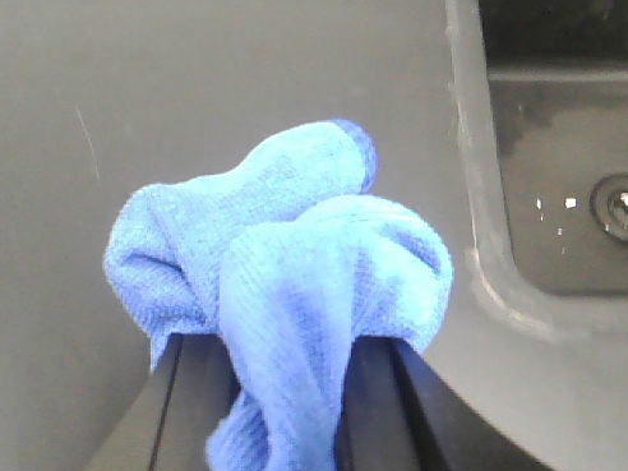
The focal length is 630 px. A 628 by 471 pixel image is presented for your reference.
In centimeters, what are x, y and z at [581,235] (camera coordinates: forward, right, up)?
(75.0, 30.7, 0.1)

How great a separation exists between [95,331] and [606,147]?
0.65 meters

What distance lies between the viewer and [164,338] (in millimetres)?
112

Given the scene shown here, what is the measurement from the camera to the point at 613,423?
1.239 feet

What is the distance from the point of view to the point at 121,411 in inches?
14.62

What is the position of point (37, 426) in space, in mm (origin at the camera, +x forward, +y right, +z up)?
(367, -160, -111)

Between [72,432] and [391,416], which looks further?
[72,432]

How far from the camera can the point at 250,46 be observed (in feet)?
1.59

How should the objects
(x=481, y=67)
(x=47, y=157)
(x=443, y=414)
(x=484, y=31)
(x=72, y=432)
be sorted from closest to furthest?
(x=443, y=414)
(x=72, y=432)
(x=47, y=157)
(x=481, y=67)
(x=484, y=31)

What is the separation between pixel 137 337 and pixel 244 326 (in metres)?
0.31

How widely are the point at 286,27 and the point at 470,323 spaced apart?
265 millimetres

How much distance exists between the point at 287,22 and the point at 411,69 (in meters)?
0.10

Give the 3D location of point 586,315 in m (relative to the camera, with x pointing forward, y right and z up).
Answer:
(0.403, 0.167, -0.049)

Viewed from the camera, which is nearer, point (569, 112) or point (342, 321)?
point (342, 321)

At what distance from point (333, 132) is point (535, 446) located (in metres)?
0.30

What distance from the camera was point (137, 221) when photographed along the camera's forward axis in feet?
0.40

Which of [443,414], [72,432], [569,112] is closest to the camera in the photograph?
[443,414]

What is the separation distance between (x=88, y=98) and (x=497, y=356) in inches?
13.16

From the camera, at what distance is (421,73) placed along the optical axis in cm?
47.5

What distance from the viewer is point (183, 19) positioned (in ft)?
1.62

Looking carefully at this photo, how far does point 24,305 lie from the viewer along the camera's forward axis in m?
0.40

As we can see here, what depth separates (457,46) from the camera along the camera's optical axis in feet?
1.60

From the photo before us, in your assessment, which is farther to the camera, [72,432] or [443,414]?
[72,432]
